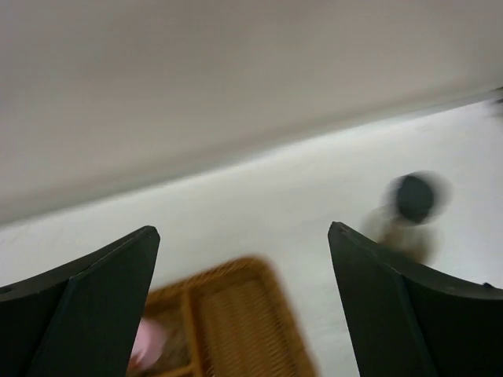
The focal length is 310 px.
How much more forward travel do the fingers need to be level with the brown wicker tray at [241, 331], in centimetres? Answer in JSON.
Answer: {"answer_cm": 4.0}
